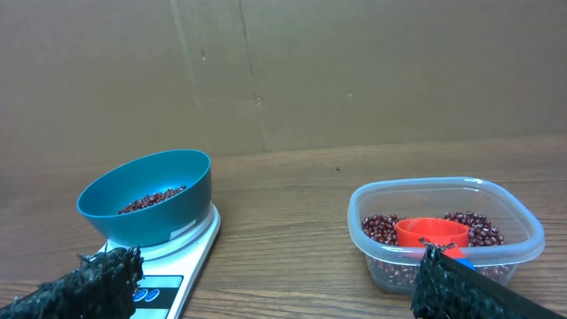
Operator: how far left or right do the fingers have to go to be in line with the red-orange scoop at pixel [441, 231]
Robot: 15.8 cm to the right
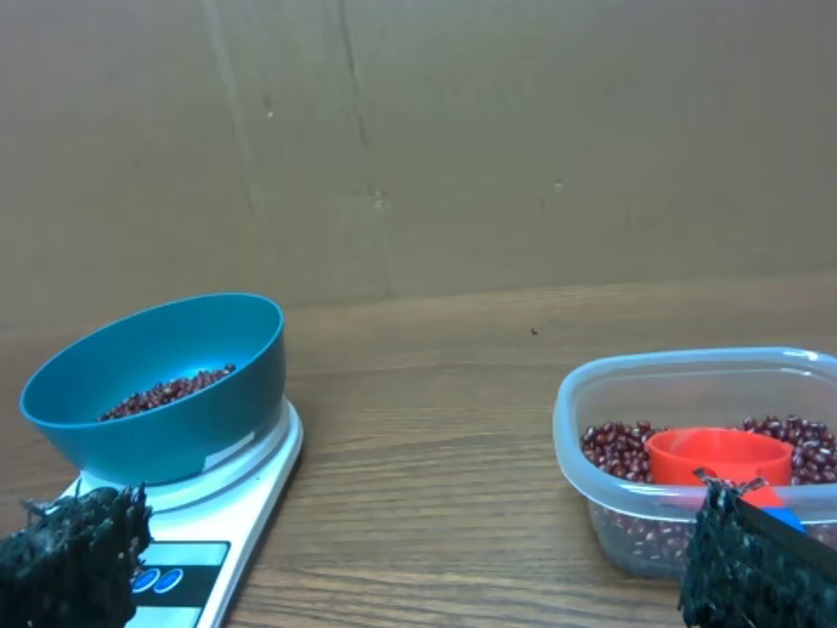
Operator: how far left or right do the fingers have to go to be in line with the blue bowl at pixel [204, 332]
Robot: 17.6 cm to the left
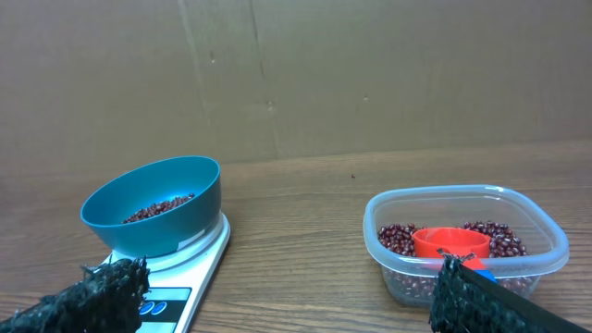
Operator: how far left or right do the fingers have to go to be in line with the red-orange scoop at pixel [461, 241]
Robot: 15.4 cm to the right
